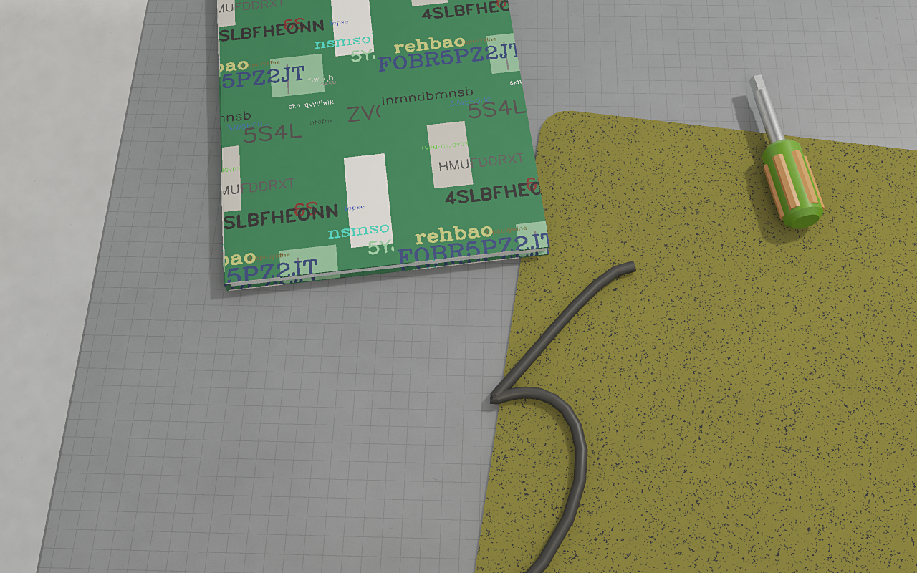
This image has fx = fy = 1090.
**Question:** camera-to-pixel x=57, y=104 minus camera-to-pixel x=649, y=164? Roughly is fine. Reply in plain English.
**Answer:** That's about 1051 millimetres.

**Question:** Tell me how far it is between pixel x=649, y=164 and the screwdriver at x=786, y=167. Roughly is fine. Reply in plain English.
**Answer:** Somewhere around 73 millimetres.

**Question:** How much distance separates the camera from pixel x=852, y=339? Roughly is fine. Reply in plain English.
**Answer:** It's about 555 millimetres away.

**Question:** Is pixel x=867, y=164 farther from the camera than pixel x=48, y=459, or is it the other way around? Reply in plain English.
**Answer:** Pixel x=48, y=459 is more distant.

